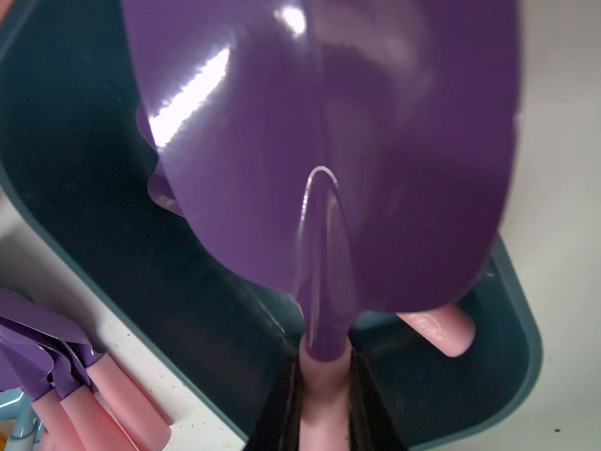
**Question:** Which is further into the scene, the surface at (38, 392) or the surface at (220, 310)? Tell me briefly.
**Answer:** The surface at (38, 392) lies farther out.

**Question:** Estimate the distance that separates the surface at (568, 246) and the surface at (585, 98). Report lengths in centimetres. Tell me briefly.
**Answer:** That's roughly 8.1 cm.

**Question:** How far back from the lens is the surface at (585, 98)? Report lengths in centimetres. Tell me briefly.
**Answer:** 11.6 cm or so.

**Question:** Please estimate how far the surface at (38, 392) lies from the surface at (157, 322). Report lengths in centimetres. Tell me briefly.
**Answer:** About 17.6 cm, straight-line.

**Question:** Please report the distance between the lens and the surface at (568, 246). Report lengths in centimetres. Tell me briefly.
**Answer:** Looks like 14.3 cm.

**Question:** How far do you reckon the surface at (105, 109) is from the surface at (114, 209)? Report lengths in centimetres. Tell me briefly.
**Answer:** Approximately 4.8 cm.

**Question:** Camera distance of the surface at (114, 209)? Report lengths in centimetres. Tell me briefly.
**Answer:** About 14.7 cm.

